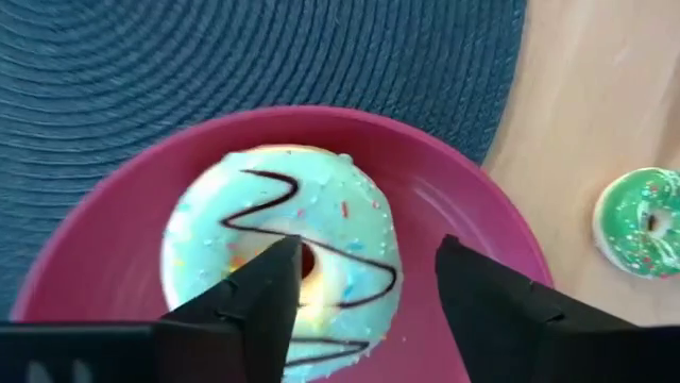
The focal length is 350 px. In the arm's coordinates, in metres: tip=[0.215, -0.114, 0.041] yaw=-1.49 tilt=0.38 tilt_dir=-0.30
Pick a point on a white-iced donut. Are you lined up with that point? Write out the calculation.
White-iced donut: at (318, 202)
Going straight down, the gripper lands at: (373, 253)
Gap right in the picture ≈ -0.018 m
Gap up in the picture ≈ 0.016 m
Picture right, in the arm's axes = (cos(yaw), sin(yaw)) = (cos(-1.49), sin(-1.49)) = (0.081, -0.997)
Picture up, in the arm's axes = (-sin(yaw), cos(yaw)) = (0.997, 0.081)
Move = gap right × picture right + gap up × picture up = -0.018 × (0.081, -0.997) + 0.016 × (0.997, 0.081) = (0.014, 0.019) m
Target = tip + move = (0.215, -0.114) + (0.014, 0.019) = (0.229, -0.095) m
Distance to move = √(0.014² + 0.019²) = 0.024 m
Lined up (within 0.02 m)? 0.024 ≥ 0.02, so no
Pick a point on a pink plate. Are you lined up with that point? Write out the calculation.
Pink plate: at (466, 213)
Going straight down, the gripper lands at: (373, 253)
Gap right in the picture ≈ 0.043 m
Gap up in the picture ≈ 0.012 m
Picture right, in the arm's axes = (cos(yaw), sin(yaw)) = (cos(-1.49), sin(-1.49)) = (0.081, -0.997)
Picture up, in the arm's axes = (-sin(yaw), cos(yaw)) = (0.997, 0.081)
Move = gap right × picture right + gap up × picture up = 0.043 × (0.081, -0.997) + 0.012 × (0.997, 0.081) = (0.015, -0.042) m
Target = tip + move = (0.215, -0.114) + (0.015, -0.042) = (0.230, -0.156) m
Distance to move = √(0.015² + (-0.042)²) = 0.045 m
Lined up (within 0.02 m)? 0.045 ≥ 0.02, so no
